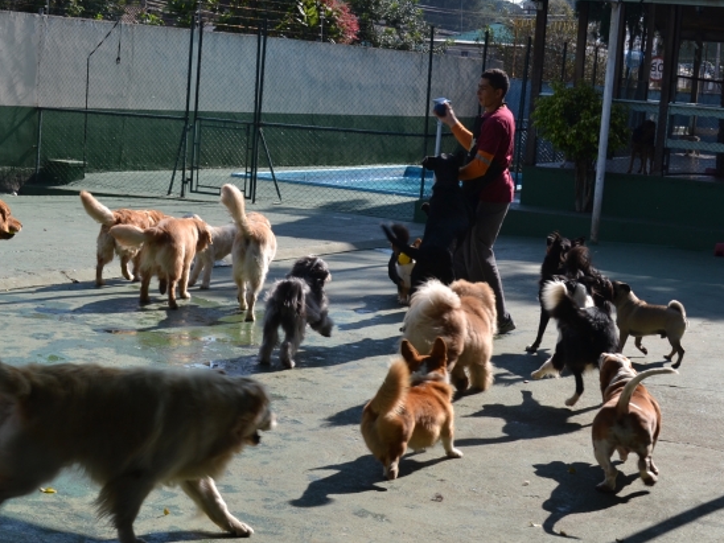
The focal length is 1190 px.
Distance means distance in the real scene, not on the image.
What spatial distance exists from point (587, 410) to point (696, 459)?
1.15 metres

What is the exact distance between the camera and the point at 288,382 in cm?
841

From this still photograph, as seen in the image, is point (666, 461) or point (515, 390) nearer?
point (666, 461)

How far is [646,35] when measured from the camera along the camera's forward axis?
20.1 meters

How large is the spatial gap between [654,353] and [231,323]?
3.63m

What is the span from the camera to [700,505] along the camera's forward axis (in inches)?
252

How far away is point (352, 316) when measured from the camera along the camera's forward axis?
1103 centimetres

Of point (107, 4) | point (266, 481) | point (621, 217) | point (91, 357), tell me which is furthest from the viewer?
point (107, 4)

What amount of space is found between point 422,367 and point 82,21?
16.1m

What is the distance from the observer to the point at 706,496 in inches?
258

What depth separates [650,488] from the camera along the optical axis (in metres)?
6.64

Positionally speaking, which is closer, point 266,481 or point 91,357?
point 266,481

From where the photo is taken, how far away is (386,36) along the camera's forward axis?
35.1 m

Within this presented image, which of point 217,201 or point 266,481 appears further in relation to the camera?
point 217,201

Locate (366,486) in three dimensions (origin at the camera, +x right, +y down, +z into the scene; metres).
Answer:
(0.02, 1.14, 6.31)

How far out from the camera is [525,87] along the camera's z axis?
2183 centimetres

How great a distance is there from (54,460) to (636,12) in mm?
23013

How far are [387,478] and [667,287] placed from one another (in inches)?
319

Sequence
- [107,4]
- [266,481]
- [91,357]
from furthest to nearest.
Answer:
1. [107,4]
2. [91,357]
3. [266,481]

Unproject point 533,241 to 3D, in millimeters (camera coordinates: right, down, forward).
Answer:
(2518, -449, 17584)

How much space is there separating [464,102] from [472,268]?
22.2 meters

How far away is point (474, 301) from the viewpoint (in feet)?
27.6

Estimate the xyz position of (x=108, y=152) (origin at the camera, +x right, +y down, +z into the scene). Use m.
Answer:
(-4.63, -2.18, 21.60)
